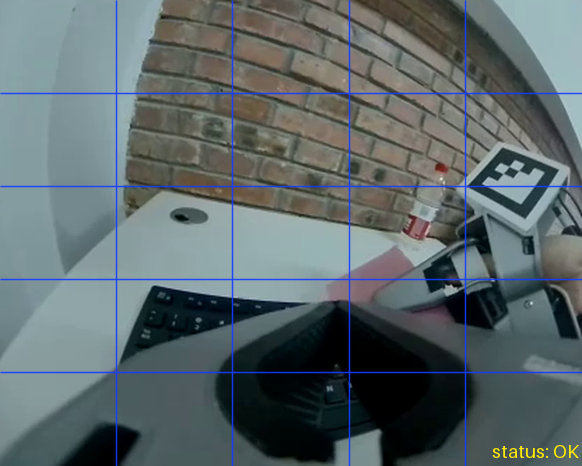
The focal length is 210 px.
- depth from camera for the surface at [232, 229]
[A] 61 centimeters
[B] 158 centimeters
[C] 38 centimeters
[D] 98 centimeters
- C
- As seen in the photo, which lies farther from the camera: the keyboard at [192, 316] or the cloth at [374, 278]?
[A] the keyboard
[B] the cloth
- B
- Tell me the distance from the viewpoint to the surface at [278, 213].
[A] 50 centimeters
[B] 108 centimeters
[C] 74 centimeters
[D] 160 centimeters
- A
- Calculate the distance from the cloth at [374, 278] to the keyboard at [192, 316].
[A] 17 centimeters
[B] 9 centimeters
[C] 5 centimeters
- A
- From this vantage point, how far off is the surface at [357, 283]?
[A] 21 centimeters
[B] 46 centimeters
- A
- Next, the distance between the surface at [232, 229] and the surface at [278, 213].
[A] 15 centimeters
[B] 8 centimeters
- A
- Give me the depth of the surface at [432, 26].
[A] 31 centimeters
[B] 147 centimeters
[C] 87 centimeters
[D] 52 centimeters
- A
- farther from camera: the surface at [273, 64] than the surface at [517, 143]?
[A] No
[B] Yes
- A
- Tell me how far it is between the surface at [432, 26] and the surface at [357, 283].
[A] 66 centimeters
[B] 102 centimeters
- A
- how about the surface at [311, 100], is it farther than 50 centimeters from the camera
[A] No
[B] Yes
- A
